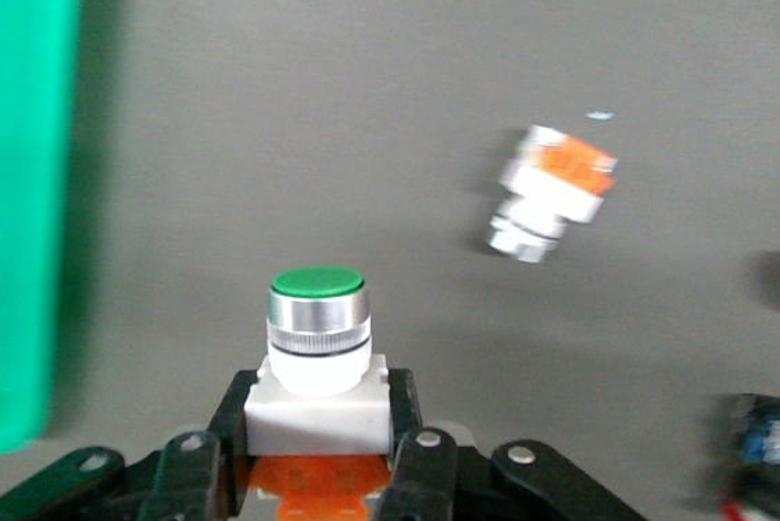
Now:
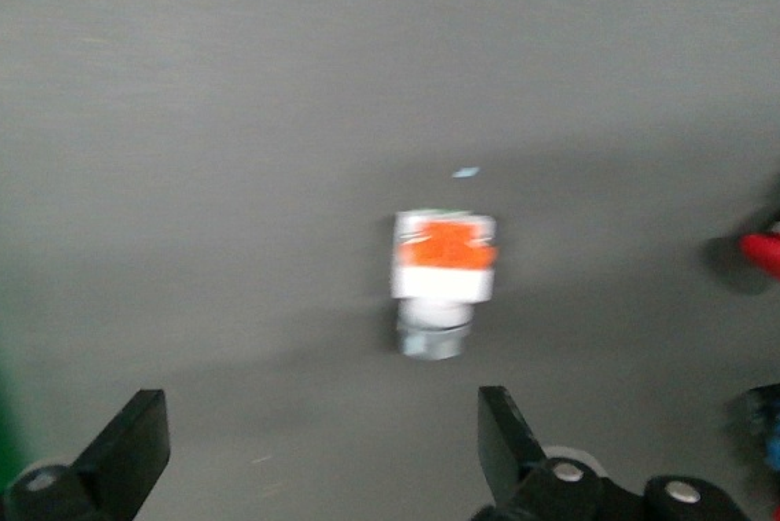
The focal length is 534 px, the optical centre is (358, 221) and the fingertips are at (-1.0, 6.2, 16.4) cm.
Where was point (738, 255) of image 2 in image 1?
out of view
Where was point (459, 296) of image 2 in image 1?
[563, 211]
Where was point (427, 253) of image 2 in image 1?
[553, 162]
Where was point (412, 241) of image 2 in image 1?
[544, 147]
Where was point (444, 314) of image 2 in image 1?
[542, 222]
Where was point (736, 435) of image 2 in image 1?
[715, 428]
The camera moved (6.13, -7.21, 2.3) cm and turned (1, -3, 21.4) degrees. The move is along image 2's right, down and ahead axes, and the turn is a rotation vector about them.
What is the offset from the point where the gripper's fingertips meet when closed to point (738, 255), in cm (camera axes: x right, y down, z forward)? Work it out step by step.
Match in image 1: out of view, so can't triangulate
Estimated depth ~ 25.1 cm
Right of the camera ~ 18.1 cm
Down from the camera ~ 1.6 cm
Offset = (right, down, depth) - fingertips = (18.1, 1.6, 25.1) - (-1.0, 6.2, 16.4) = (19.1, -4.6, 8.7) cm
Between the fingers? no
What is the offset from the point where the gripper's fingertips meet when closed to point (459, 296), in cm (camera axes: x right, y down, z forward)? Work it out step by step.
Match in image 1: (563, 211)
Lens distortion: small
With the camera's turn undone = (563, 211) rotated by (-1, 3, -21.4) degrees = (578, 139)
Parallax in y = 139 - 296 = -157 px
Pixels from centre = 139 - 221 = -82 px
Depth = (focal length * move down - pixels from centre * move ahead) / parallax = (534 * (-7.21) - (-82) * 2.3) / (-157) = (-3850.14 - (-188.6)) / (-157) = -3661.54 / (-157) = 23.3 cm
Right of the camera = (x - centre x) * depth / focal length = (459 - 358) * 23.3 / 534 = 4.4 cm
Down from the camera = (y - centre y) * depth / focal length = (296 - 221) * 23.3 / 534 = 3.3 cm
Offset = (right, down, depth) - fingertips = (4.4, 3.3, 23.3) - (-1.0, 6.2, 16.4) = (5.4, -2.9, 6.9) cm
Between the fingers? no
